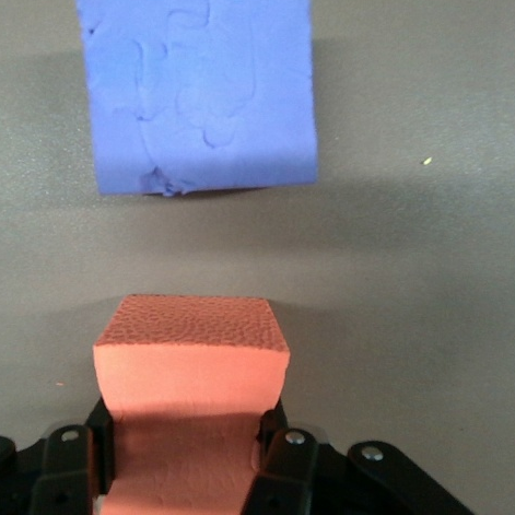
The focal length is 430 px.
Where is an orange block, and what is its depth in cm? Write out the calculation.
Location: (190, 367)
Edge pixels: (106, 405), (274, 405)
Size in the image = 274 - 106 = 168 px
Real size ~ 5.2 cm
Distance = focal length * real size / size in the image = 430 * 5.2 / 168 = 13.3 cm
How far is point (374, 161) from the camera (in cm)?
17.4
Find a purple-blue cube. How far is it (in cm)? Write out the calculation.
Location: (198, 72)
Edge pixels: (88, 94), (311, 83)
Size in the image = sqrt((311 - 88)**2 + (94 - 83)**2) = 223 px
Real size ~ 5.9 cm
Distance = focal length * real size / size in the image = 430 * 5.9 / 223 = 11.4 cm
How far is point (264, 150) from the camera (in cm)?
11.6
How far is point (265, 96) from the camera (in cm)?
11.4
